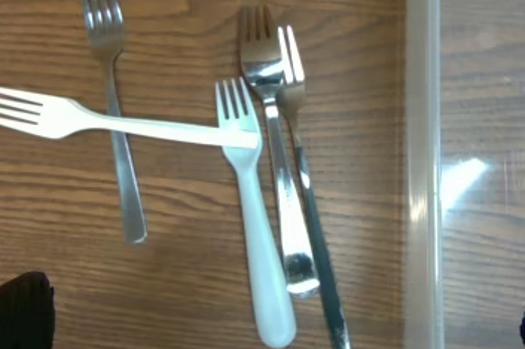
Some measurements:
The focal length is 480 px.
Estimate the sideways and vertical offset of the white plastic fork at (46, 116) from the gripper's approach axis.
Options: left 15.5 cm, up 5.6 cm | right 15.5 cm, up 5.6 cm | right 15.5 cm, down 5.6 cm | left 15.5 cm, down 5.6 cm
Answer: left 15.5 cm, down 5.6 cm
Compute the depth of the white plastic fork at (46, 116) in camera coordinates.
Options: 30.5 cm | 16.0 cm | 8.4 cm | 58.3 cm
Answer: 30.5 cm
